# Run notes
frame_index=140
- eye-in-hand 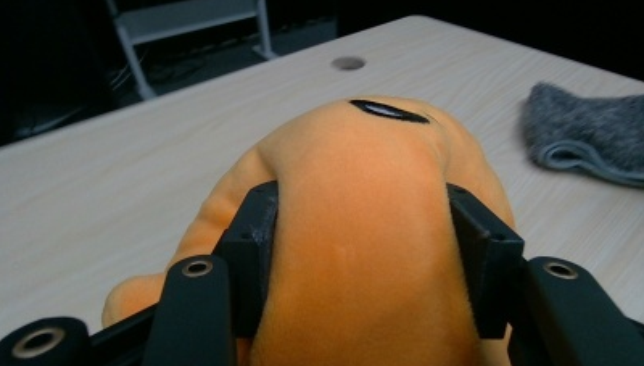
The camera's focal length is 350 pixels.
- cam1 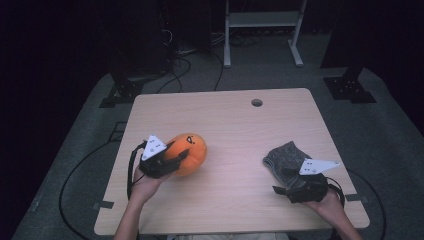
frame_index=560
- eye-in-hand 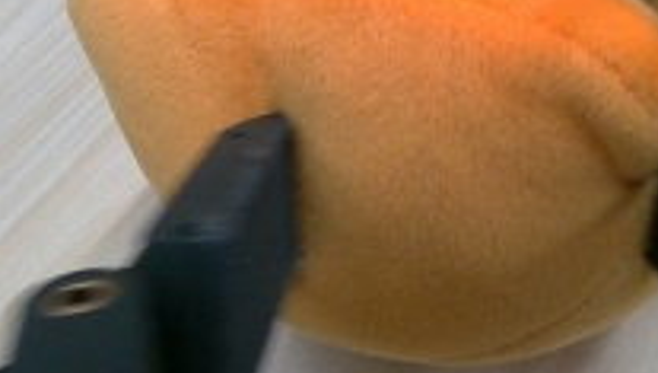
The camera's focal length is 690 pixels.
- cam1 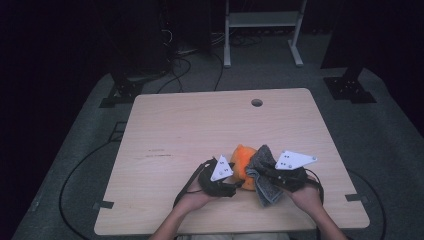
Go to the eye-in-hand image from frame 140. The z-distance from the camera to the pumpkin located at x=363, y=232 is 8.1cm.
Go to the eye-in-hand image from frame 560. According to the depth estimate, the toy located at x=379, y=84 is 8.7cm from the camera.
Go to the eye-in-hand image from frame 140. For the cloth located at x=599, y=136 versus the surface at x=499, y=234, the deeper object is the cloth located at x=599, y=136.
